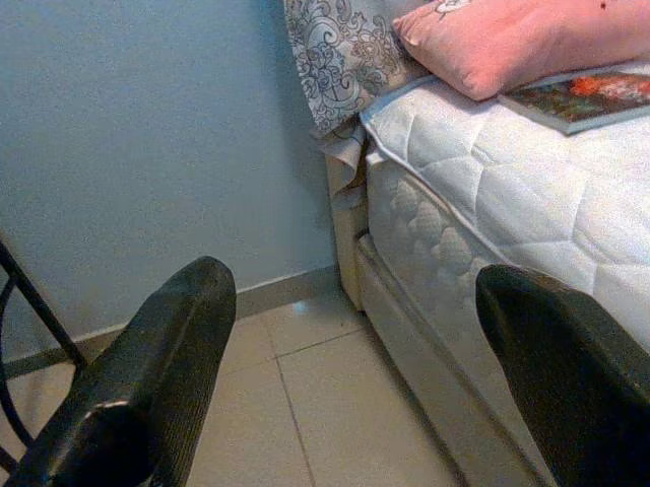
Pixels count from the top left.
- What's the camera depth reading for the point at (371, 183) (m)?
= 0.784
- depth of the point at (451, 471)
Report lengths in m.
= 0.728
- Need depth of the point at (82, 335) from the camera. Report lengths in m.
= 1.047
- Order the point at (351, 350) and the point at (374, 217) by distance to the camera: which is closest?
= point at (374, 217)
